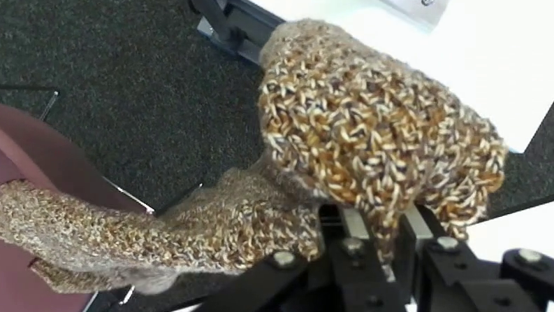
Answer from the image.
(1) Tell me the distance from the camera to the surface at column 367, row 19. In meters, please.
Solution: The depth is 0.59 metres.
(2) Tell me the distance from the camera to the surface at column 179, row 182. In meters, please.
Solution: The depth is 1.36 metres.
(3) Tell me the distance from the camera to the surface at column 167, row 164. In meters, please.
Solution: The depth is 1.36 metres.
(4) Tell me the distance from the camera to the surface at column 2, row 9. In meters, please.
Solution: The depth is 1.34 metres.
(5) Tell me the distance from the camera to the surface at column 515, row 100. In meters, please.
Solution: The depth is 0.59 metres.
